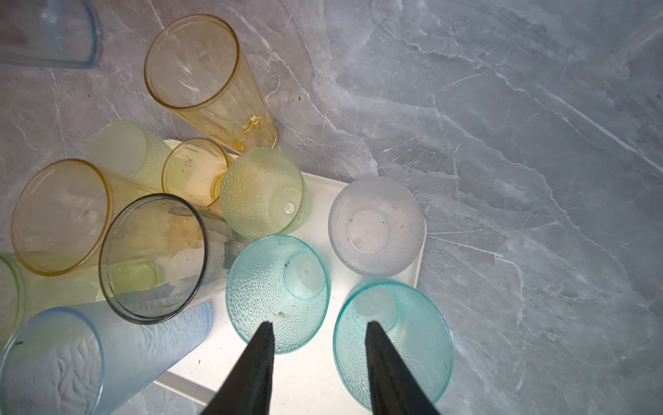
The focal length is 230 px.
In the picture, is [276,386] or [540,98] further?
[540,98]

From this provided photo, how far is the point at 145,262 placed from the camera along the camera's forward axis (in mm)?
196

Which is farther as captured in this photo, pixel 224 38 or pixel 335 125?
pixel 335 125

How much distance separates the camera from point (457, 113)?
0.985ft

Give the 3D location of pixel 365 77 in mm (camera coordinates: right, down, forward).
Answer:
(58, -160, 324)

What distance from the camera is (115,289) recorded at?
167 millimetres

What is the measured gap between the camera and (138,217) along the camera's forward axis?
0.178m

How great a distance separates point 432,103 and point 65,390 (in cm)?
45.2

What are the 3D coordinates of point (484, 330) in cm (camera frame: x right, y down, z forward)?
(17.6, 13.3, 25.4)

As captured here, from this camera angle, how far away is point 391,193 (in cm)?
19.1

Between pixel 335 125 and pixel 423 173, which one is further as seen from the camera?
pixel 335 125

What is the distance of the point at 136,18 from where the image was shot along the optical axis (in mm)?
391

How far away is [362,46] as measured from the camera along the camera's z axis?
13.11 inches

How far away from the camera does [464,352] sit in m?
0.253

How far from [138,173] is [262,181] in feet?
0.474

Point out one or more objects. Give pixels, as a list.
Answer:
- short clear glass (376,227)

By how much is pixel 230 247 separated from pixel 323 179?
0.138m

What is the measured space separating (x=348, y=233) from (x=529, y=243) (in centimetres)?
22.7
